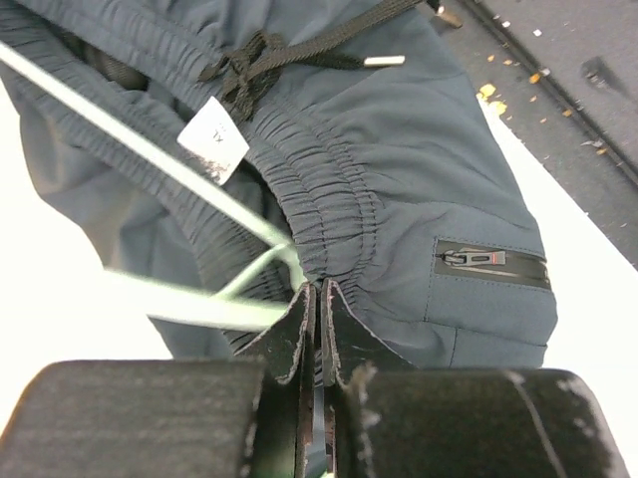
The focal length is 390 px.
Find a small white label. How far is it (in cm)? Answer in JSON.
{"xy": [211, 136], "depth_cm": 21.4}
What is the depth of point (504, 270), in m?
0.171
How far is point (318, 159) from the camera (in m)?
0.184
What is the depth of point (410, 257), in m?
0.174
